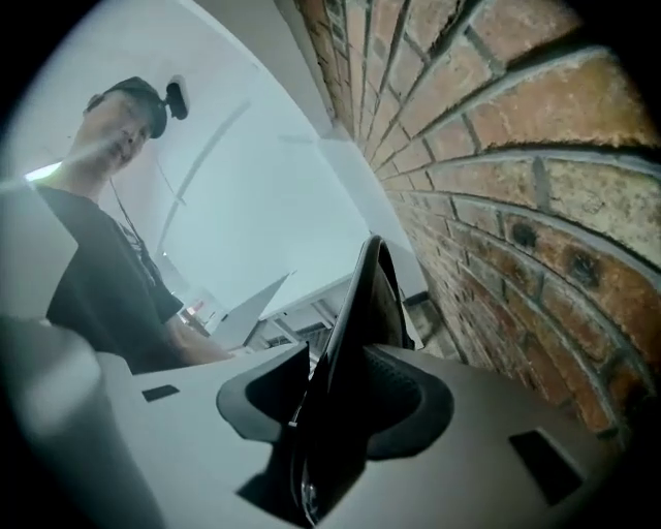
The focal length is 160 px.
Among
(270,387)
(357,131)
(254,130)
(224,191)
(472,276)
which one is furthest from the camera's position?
(224,191)

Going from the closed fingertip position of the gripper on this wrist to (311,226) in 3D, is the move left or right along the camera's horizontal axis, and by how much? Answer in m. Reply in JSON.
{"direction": "left", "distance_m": 0.153}

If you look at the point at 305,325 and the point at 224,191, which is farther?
the point at 305,325

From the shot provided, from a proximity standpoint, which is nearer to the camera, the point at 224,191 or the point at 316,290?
the point at 316,290

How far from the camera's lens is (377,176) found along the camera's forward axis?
0.755 meters

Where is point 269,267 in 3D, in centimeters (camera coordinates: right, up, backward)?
(-56.8, -0.2, -129.8)

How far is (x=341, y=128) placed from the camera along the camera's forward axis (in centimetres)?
71.5

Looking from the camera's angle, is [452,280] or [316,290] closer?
[452,280]

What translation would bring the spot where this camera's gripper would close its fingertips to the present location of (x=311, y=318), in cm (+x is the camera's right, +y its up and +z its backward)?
(-23.2, -50.0, -148.6)

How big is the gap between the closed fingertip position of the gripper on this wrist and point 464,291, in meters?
0.435

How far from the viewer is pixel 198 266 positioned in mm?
1469

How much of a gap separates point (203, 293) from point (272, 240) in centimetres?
145.4

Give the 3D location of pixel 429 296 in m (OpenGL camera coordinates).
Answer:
(0.756, -0.231, -1.107)

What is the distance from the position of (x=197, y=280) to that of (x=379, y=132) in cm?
233.0

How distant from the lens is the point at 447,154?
16.0 cm

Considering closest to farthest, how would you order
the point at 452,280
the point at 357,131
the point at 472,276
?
the point at 472,276
the point at 452,280
the point at 357,131

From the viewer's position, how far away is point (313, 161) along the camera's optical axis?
2.860ft

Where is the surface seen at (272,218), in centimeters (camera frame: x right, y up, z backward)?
(-46.6, 36.6, -109.7)

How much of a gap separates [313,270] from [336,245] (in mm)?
249

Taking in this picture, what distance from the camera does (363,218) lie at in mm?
974

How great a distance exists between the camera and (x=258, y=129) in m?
0.814

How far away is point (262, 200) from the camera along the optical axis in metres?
1.047

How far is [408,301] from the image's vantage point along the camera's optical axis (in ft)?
3.816

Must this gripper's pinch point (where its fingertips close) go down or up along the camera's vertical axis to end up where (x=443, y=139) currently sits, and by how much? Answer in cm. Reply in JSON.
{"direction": "up", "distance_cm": 22.6}

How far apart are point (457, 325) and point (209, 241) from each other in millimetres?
1985

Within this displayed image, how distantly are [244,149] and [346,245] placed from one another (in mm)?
1060

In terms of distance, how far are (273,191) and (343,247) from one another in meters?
0.650
